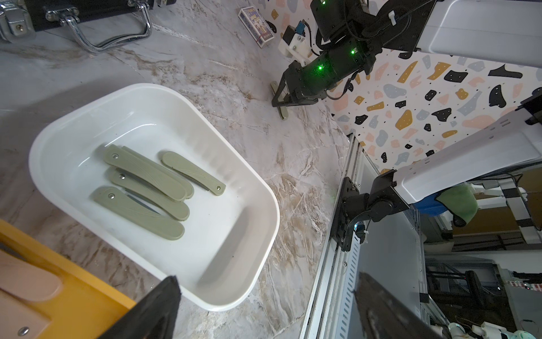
1. I need the distance from the fingertips to the briefcase handle. A rough figure will do.
13 inches
2. whats the distance gripper tips -> the white storage box at (x=145, y=118)
A rough figure will do.
10 inches
